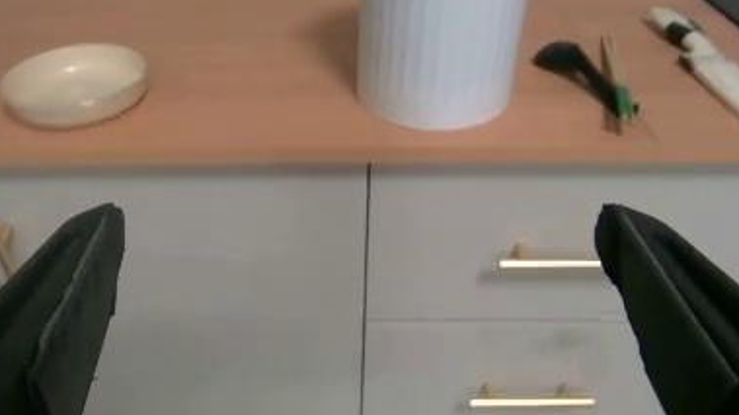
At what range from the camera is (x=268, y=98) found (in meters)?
0.581

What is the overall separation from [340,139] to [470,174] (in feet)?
0.386

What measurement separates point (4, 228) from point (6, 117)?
0.104 m

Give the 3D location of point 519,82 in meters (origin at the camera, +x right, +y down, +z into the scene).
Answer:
(0.139, -0.116, 0.610)

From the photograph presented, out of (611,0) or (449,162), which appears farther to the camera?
(611,0)

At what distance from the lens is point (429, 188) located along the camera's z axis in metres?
0.560

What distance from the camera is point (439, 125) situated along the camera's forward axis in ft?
1.745

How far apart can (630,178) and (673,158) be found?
0.127ft

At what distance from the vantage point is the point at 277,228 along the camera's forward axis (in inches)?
22.87

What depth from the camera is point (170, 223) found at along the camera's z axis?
574 mm

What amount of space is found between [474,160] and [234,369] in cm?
37.5

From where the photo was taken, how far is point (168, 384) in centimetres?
73.0

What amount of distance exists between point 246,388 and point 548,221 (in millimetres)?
395

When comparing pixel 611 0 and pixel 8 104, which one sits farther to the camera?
pixel 611 0

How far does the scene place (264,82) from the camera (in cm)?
60.7

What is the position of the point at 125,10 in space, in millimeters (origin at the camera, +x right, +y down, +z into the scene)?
(-302, -244, 774)

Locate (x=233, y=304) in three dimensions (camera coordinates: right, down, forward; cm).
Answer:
(-14.1, 10.1, 64.3)

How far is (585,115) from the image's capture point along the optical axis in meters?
0.568

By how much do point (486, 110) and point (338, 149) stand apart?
128 mm

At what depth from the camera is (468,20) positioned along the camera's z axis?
483 mm
